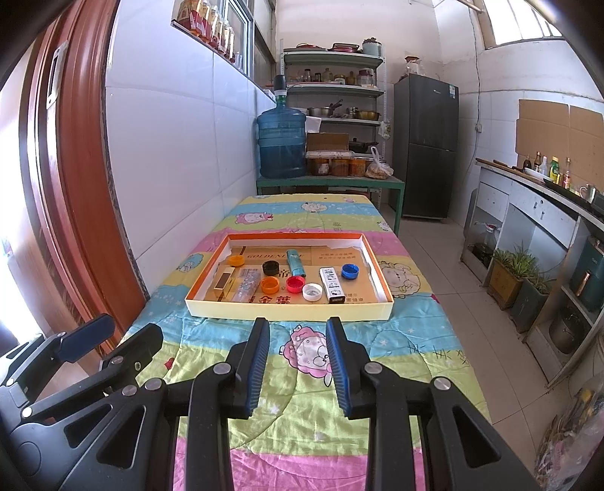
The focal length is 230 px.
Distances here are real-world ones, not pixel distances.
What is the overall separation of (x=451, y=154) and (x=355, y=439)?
2.48 metres

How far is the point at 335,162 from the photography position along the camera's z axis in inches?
47.10

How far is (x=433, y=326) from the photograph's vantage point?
0.973 ft

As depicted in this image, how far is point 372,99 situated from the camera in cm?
196.0

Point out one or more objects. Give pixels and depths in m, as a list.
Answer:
- dark strip (223, 283): 0.367 m
- white printed stick-shaped box (332, 284): 0.369 m
- orange cap (270, 284): 0.389 m
- blue cap (350, 271): 0.417 m
- white cap (313, 292): 0.372 m
- yellow-orange cap (236, 260): 0.435 m

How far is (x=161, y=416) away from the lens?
0.178 ft

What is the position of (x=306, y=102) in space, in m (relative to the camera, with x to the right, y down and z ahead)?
(0.070, -1.731, 2.048)

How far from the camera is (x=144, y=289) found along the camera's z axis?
35.1 cm

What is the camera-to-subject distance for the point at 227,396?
0.07m

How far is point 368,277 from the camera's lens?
40.4 centimetres

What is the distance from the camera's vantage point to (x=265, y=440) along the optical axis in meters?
0.18

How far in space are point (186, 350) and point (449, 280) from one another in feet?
4.92

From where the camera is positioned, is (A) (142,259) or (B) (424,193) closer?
(A) (142,259)

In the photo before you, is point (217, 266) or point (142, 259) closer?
point (142, 259)

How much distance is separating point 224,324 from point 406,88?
2370 millimetres

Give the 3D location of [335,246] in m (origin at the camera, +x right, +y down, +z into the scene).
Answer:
(0.078, -0.038, 0.504)

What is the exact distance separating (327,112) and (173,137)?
77.96 inches

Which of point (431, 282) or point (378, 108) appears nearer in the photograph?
point (431, 282)
